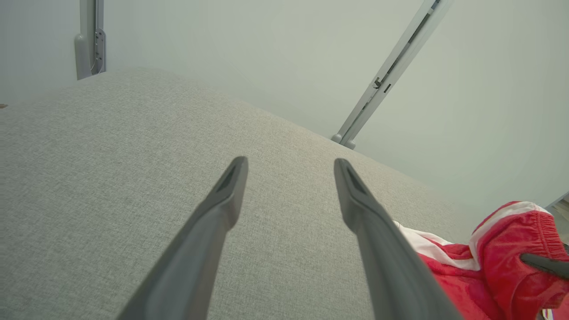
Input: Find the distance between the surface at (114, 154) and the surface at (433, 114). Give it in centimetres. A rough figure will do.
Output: approx 97 cm
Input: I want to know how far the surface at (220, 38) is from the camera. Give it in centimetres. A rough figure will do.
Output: About 75 cm.
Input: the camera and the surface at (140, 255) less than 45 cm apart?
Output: Yes
